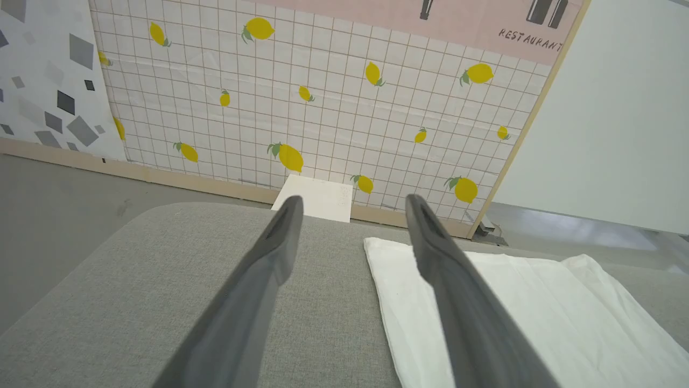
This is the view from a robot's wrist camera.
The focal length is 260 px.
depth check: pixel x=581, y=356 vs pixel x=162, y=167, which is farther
Pixel x=162, y=167.
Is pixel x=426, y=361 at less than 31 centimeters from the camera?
Yes.
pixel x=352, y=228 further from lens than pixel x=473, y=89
No.
